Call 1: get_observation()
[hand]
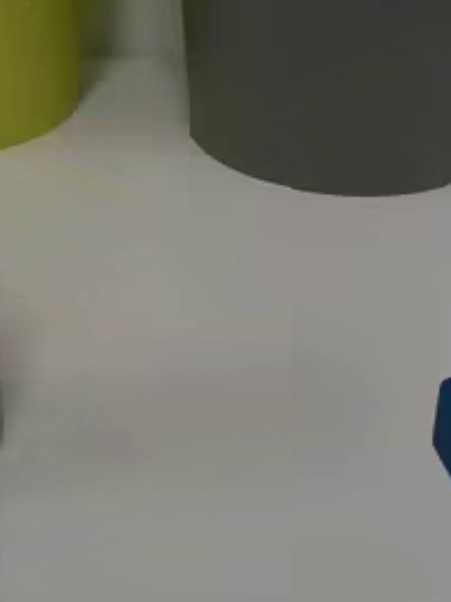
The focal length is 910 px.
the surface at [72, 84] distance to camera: 19.7 inches.
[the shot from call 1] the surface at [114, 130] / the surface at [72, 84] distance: 1.6 inches.
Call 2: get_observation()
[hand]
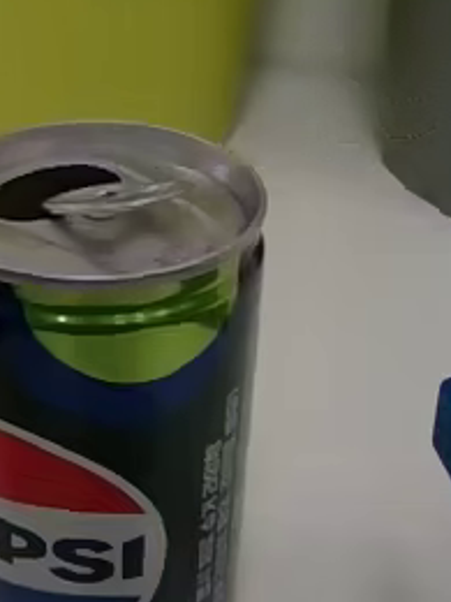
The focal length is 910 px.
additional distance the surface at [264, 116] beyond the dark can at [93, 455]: 12.3 inches.
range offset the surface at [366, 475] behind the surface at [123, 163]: 3.6 inches.
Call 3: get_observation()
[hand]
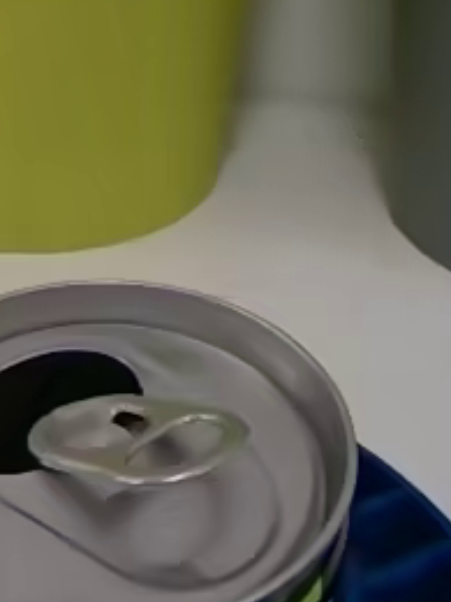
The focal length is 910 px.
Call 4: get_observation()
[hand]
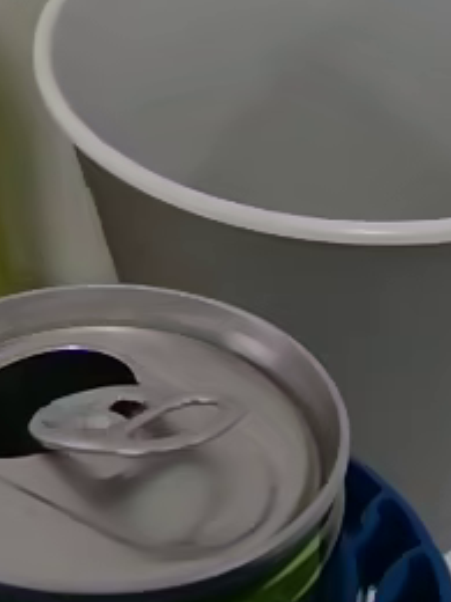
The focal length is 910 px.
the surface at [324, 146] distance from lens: 17.1 inches.
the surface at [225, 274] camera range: 9.9 inches.
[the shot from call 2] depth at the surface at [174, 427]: 5.2 inches.
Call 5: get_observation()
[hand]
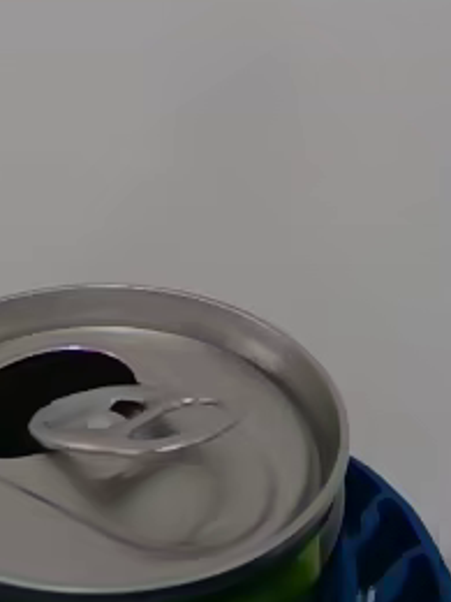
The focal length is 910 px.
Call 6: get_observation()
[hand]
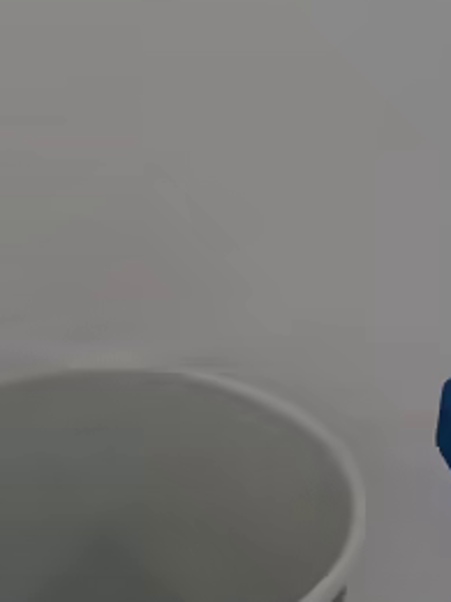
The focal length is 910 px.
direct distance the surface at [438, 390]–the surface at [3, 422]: 8.1 inches.
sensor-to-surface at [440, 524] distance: 19.1 inches.
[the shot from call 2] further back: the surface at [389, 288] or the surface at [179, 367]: The surface at [389, 288].
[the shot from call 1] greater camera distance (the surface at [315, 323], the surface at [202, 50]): The surface at [202, 50].
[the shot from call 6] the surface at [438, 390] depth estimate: 18.1 inches.
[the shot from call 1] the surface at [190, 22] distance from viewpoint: 17.4 inches.
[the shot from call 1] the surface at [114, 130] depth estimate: 19.3 inches.
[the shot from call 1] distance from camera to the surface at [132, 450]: 11.2 inches.
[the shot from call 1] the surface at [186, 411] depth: 11.8 inches.
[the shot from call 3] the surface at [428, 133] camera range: 12.5 inches.
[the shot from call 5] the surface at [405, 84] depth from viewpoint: 11.6 inches.
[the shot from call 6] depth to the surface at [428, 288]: 17.3 inches.
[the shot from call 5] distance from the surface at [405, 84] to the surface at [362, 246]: 2.2 inches.
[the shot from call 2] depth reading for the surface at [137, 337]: 4.8 inches.
